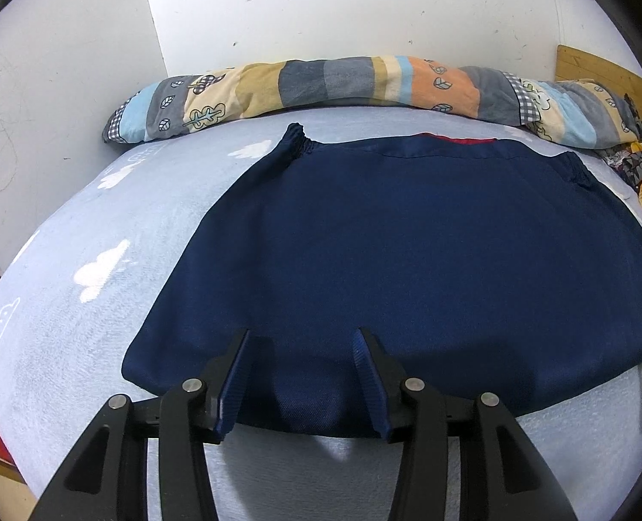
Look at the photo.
Determine whether point (170, 410) or point (306, 196) is closer to the camera. Point (170, 410).
What is the distance between the camera and point (347, 215)? 19.8 cm.
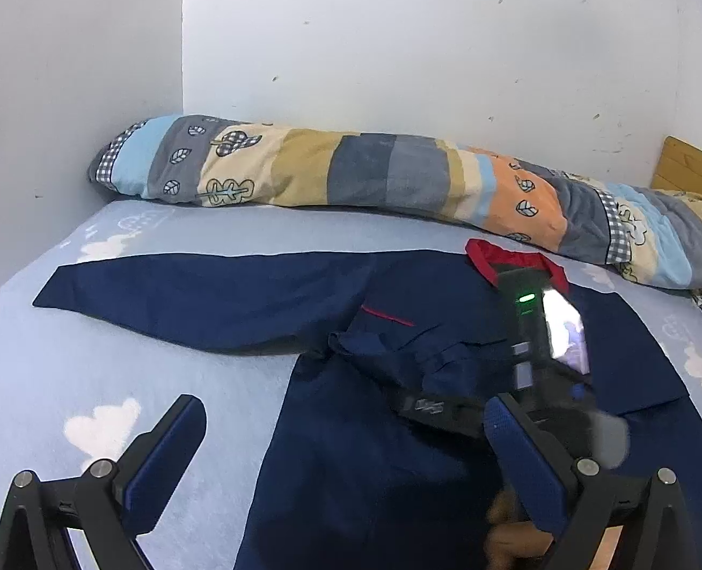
Determine whether point (265, 277) or point (559, 241) is closer to the camera. Point (265, 277).
What is the distance between the camera and point (422, 277)? 43.1 cm.
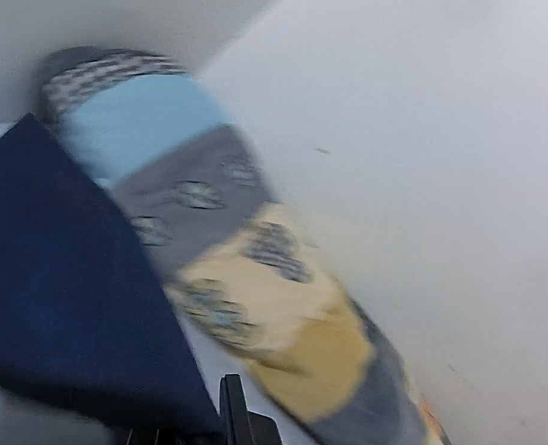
Determine whether point (354, 290) or point (318, 337) is closer to the camera. Point (318, 337).
What is the distance between the camera and point (291, 363)? 44.4 cm.
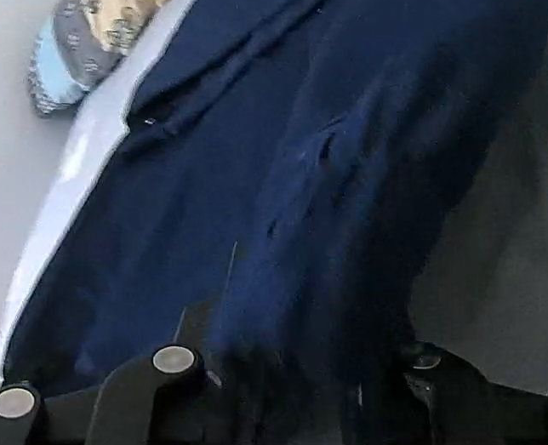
Determine whether point (41, 162) or point (120, 29) is closer to the camera. Point (120, 29).
What is the distance between the camera and point (298, 353)? 9.1 cm.
